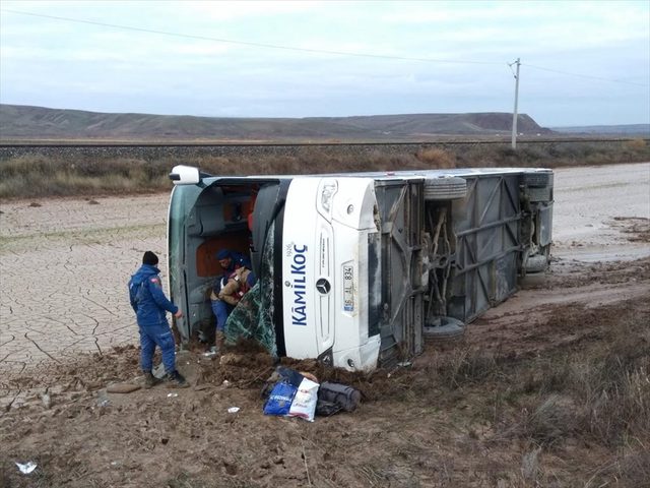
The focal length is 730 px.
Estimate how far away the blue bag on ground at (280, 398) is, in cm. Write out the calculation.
Opposite edges: (286, 381), (273, 416)
Actual size ≈ 31.1 cm
Size in the image = √((286 - 273)² + (416 - 381)²) = 37 px
Distance = focal length · actual size / size in the image = 730 · 31.1 / 37 = 613.6 cm
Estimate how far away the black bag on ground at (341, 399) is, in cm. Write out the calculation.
Opposite edges: (317, 399), (361, 399)
Actual size ≈ 37.3 cm
Size in the image = 361 - 317 = 44 px
Distance = focal length · actual size / size in the image = 730 · 37.3 / 44 = 618.8 cm
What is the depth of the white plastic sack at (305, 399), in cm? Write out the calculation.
Opposite edges: (310, 379), (300, 418)
Actual size ≈ 33.5 cm
Size in the image = √((310 - 300)² + (418 - 379)²) = 40 px
Distance = focal length · actual size / size in the image = 730 · 33.5 / 40 = 611.4 cm
